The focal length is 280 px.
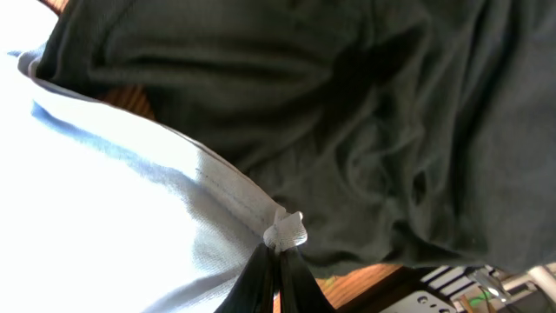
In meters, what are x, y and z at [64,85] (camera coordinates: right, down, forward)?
(-0.117, -0.039, 0.155)

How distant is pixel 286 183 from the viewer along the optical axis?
19.0cm

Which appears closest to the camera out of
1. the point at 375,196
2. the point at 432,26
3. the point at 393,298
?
the point at 432,26

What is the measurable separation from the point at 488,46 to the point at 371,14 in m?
0.075

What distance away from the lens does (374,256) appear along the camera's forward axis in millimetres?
224

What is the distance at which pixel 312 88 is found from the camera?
16.3 cm

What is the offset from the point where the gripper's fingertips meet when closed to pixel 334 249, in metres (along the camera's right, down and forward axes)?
(0.047, 0.039, 0.127)

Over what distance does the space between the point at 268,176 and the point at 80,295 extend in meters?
0.171

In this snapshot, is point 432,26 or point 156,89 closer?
point 432,26

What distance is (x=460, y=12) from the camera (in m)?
0.139

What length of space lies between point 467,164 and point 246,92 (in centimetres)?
15.3

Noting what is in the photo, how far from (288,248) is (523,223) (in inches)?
8.33

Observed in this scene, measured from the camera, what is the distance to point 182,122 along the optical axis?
0.570 feet

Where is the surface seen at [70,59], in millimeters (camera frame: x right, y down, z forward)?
(-109, -51, 148)

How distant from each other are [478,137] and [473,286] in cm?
17.6

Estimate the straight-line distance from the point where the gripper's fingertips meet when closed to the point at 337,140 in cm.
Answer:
9.4

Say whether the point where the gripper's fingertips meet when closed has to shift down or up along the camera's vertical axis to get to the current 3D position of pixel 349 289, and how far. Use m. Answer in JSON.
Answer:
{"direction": "down", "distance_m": 0.098}

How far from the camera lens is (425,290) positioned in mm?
261

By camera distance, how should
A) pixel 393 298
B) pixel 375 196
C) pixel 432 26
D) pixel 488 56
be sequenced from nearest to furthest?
pixel 432 26 → pixel 488 56 → pixel 375 196 → pixel 393 298

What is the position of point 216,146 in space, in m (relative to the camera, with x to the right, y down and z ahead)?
(-0.037, -0.006, 0.180)

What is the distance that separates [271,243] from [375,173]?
4.97 inches

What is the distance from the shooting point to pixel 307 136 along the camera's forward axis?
17.4 centimetres

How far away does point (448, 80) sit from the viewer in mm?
161

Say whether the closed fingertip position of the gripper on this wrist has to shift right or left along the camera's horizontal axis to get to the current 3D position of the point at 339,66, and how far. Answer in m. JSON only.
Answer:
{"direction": "right", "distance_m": 0.035}

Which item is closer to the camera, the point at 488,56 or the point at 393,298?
the point at 488,56

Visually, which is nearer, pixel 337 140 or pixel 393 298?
pixel 337 140

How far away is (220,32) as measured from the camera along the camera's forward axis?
14.9 cm
